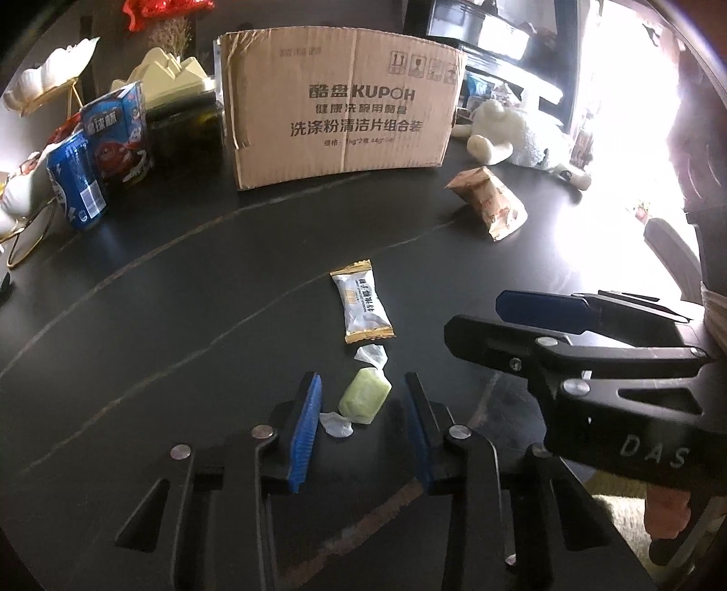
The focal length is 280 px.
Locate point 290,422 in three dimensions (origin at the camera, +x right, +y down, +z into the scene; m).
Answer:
(-0.023, 0.038, 0.086)

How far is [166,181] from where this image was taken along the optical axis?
9.78 inches

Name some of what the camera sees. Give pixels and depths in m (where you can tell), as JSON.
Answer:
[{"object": "dark worktop", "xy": [159, 318], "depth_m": 0.144}, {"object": "window", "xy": [636, 114]}]

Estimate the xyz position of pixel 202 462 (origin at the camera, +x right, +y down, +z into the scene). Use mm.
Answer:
(-47, 45, 64)

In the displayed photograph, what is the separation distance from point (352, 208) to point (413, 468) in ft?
0.651

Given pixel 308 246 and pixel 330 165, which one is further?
pixel 330 165

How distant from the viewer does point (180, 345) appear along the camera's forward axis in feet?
0.447

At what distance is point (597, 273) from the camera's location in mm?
227

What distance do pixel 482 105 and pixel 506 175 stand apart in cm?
14.4

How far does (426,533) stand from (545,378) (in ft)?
0.293

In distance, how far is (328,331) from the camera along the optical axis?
15.3 centimetres

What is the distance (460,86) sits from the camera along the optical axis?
0.212 meters

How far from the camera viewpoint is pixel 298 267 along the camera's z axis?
0.180m

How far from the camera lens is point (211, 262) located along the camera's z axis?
176mm

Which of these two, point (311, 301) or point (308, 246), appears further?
point (308, 246)

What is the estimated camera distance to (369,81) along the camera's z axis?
18.4 cm

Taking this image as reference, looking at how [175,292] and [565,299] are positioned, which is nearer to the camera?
[565,299]

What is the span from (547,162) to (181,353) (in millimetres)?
582
